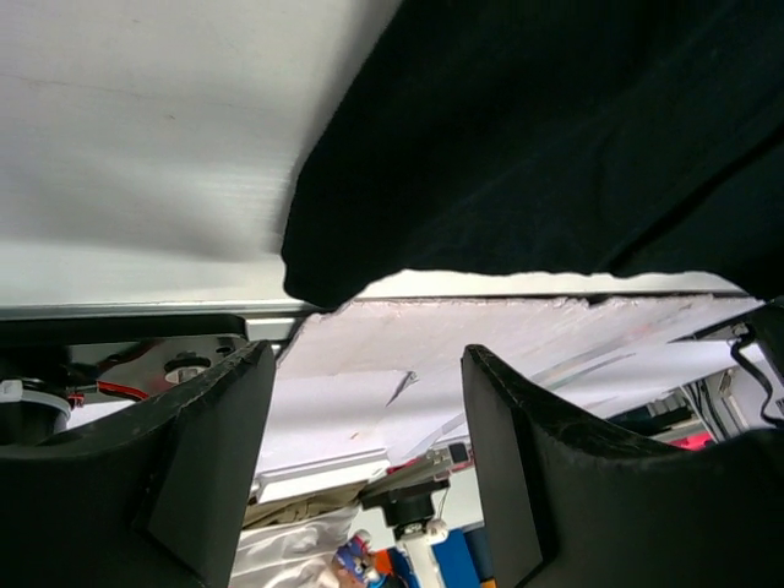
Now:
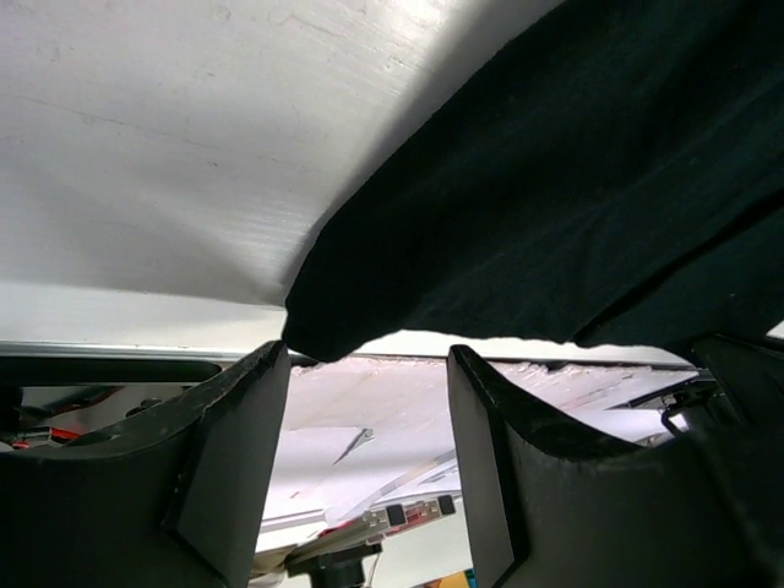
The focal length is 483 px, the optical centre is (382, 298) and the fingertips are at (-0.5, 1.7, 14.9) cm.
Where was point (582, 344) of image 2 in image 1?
[620, 274]
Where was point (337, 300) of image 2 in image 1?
[330, 245]
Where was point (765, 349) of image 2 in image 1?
out of view
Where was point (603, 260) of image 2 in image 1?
[625, 180]
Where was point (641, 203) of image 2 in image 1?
[657, 110]
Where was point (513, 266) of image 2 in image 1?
[518, 195]
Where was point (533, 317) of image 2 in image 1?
[554, 250]
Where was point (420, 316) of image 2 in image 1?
[426, 256]
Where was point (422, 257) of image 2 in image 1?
[408, 194]
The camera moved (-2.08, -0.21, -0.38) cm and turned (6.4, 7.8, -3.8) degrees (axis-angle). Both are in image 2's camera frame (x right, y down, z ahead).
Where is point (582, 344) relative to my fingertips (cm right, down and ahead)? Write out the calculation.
Match in image 1: (620, 274)
Lens distortion: small
With the camera's turn undone = (620, 274) rotated by (-6.4, -7.8, 3.8) degrees = (543, 341)
Parallax in x = 543 - 582 = -39 px
Pixels from centre = 543 - 382 = 161 px
Depth = (focal length * move right - pixels from centre * move ahead) / parallax = (483 * (-2.08) - 161 * (-0.38)) / (-39) = (-1004.64 - (-61.18)) / (-39) = -943.46 / (-39) = 24.2 cm
Right of the camera = (x - centre x) * depth / focal length = (582 - 382) * 24.2 / 483 = 10.0 cm
Down from the camera = (y - centre y) * depth / focal length = (344 - 298) * 24.2 / 483 = 2.3 cm
From the fingertips = (right, down, depth) - fingertips = (10.0, 2.3, 24.2) - (-0.5, 1.7, 14.9) = (10.5, 0.6, 9.3) cm
Would closing now pinch that exact spot? no
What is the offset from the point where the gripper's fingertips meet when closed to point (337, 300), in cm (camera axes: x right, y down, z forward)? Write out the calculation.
Match in image 1: (330, 245)
Lens distortion: small
With the camera's turn undone = (330, 245) rotated by (-6.4, -7.8, 3.8) degrees = (265, 293)
Parallax in x = 265 - 337 = -72 px
Pixels from centre = 265 - 382 = -117 px
Depth = (focal length * move right - pixels from centre * move ahead) / parallax = (483 * (-2.08) - (-117) * (-0.38)) / (-72) = (-1004.64 - 44.46) / (-72) = -1049.1 / (-72) = 14.6 cm
Right of the camera = (x - centre x) * depth / focal length = (337 - 382) * 14.6 / 483 = -1.4 cm
Down from the camera = (y - centre y) * depth / focal length = (300 - 298) * 14.6 / 483 = 0.1 cm
From the fingertips = (right, down, depth) - fingertips = (-1.4, 0.1, 14.6) - (-0.5, 1.7, 14.9) = (-0.9, -1.6, -0.3) cm
Would closing now pinch that exact spot? maybe
